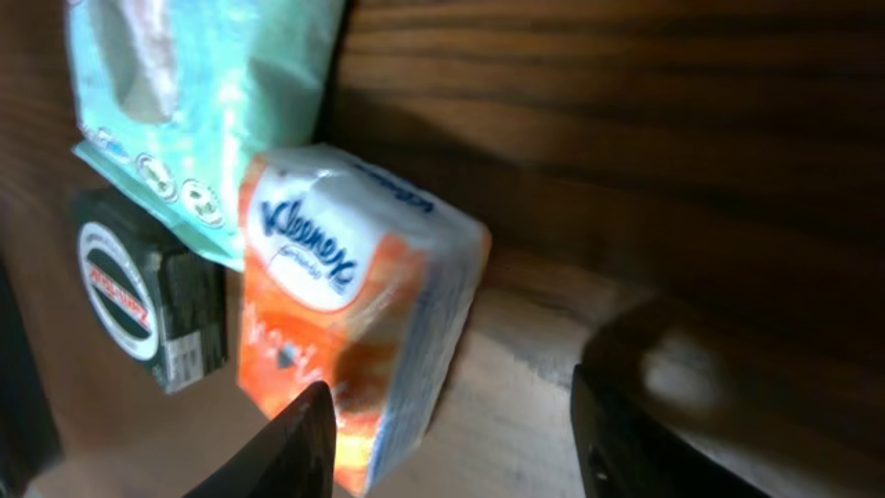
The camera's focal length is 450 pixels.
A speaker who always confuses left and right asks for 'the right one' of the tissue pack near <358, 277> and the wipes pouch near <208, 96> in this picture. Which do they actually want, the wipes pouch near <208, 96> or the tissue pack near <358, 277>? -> the wipes pouch
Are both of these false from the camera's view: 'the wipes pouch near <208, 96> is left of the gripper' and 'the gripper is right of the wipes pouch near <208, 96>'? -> no
